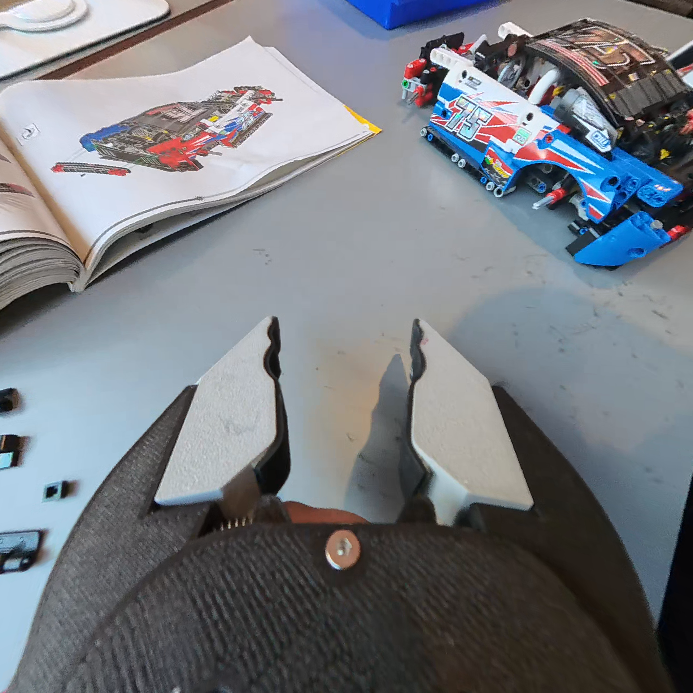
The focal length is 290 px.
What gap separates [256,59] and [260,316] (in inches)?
11.76

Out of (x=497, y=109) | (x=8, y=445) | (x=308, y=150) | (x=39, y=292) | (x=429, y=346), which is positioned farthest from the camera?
(x=308, y=150)

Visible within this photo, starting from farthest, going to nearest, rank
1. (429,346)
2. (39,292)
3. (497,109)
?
1. (497,109)
2. (39,292)
3. (429,346)

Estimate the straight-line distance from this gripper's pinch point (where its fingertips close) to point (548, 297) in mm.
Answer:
144

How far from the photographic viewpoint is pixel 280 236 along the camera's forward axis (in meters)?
0.21

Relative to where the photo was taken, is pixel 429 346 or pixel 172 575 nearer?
pixel 172 575

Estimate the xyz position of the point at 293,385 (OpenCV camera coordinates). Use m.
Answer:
(-0.030, 0.023, 0.168)

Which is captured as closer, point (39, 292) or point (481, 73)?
point (39, 292)

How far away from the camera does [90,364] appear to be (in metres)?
0.17

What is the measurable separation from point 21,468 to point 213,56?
1.291ft

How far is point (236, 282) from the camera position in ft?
0.64

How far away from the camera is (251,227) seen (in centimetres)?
21.5

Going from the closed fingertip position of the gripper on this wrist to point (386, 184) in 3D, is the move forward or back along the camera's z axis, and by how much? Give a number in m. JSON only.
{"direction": "forward", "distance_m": 0.084}

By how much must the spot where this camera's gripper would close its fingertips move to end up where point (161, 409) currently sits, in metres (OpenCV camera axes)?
(-0.102, 0.050, 0.009)

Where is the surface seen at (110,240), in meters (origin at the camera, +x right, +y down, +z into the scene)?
(-0.144, -0.065, 0.177)

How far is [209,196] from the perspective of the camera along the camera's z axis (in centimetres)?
20.6

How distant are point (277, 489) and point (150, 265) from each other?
193 mm

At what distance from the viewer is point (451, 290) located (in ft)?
0.65

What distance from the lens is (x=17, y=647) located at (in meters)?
0.12

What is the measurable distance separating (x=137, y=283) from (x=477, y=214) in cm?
25.0

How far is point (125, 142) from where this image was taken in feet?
0.71

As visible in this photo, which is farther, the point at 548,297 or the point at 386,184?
the point at 386,184

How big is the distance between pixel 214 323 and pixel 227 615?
0.16 m

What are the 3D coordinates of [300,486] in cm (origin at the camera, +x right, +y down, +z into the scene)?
(-2.3, 7.1, 14.7)

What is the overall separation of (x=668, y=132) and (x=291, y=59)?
1.104 feet

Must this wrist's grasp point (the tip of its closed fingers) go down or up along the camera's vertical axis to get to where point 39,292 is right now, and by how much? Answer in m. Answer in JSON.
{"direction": "up", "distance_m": 0.020}

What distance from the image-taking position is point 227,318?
0.18m
